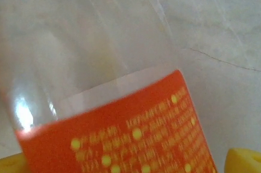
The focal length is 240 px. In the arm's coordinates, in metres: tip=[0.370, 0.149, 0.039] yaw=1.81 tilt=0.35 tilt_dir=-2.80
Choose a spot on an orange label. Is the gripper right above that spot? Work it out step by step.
Orange label: pixel (123, 169)
Going straight down, the gripper lands at: (137, 139)
Gap right in the image ≈ -0.001 m
Gap up in the image ≈ 0.016 m (measured in the arm's xy plane; from this camera angle, the point appears below the landing spot)
Image right, in the arm's axes = (cos(yaw), sin(yaw)) = (cos(1.81), sin(1.81)) = (-0.237, 0.972)
Image up, in the arm's axes = (-sin(yaw), cos(yaw)) = (-0.972, -0.237)
Move = gap right × image right + gap up × image up = -0.001 × (-0.237, 0.972) + 0.016 × (-0.972, -0.237) = (-0.015, -0.005) m
Goal = tip + move = (0.370, 0.149) + (-0.015, -0.005) = (0.355, 0.144) m
Distance to move = √((-0.015)² + (-0.005)²) = 0.016 m
Lined up (within 0.02 m)? 0.016 < 0.02, so yes
